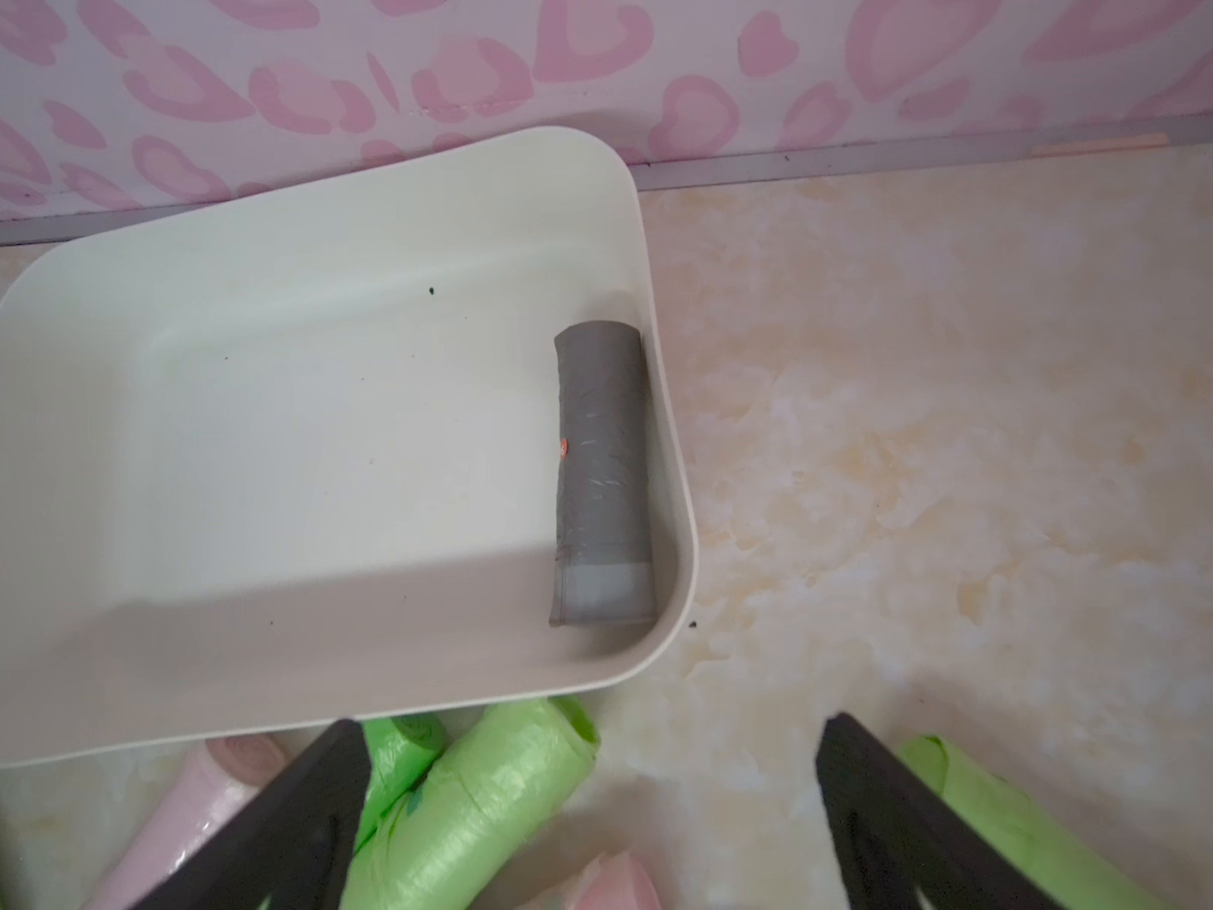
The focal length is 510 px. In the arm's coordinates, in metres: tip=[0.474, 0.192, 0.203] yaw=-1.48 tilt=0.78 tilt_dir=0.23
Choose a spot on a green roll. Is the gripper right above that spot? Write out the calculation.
Green roll: pixel (506, 775)
Spot straight below the gripper: (623, 685)
Offset right in the picture ≈ -0.054 m
Offset up in the picture ≈ -0.038 m
Picture right, in the arm's axes = (cos(yaw), sin(yaw)) = (cos(-1.48), sin(-1.48)) = (0.091, -0.996)
Picture up, in the arm's axes = (-sin(yaw), cos(yaw)) = (0.996, 0.091)
Move = offset right × picture right + offset up × picture up = -0.054 × (0.091, -0.996) + (-0.038) × (0.996, 0.091) = (-0.043, 0.050) m
Target = tip + move = (0.474, 0.192) + (-0.043, 0.050) = (0.431, 0.242) m
Distance to move = √((-0.043)² + 0.050²) = 0.066 m
Lined up (within 0.02 m)? 0.066 ≥ 0.02, so no
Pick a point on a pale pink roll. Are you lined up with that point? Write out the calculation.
Pale pink roll: pixel (228, 769)
Spot straight below the gripper: (623, 685)
Offset right in the picture ≈ -0.197 m
Offset up in the picture ≈ -0.043 m
Picture right, in the arm's axes = (cos(yaw), sin(yaw)) = (cos(-1.48), sin(-1.48)) = (0.091, -0.996)
Picture up, in the arm's axes = (-sin(yaw), cos(yaw)) = (0.996, 0.091)
Move = offset right × picture right + offset up × picture up = -0.197 × (0.091, -0.996) + (-0.043) × (0.996, 0.091) = (-0.061, 0.192) m
Target = tip + move = (0.474, 0.192) + (-0.061, 0.192) = (0.413, 0.384) m
Distance to move = √((-0.061)² + 0.192²) = 0.201 m
Lined up (within 0.02 m)? 0.201 ≥ 0.02, so no
